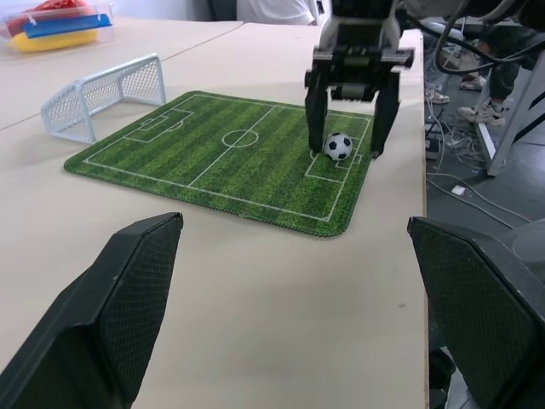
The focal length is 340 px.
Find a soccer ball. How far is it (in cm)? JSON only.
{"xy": [337, 148], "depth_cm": 26.5}
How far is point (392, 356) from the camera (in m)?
0.140
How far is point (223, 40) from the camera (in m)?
0.655
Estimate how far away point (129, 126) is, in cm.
33.0
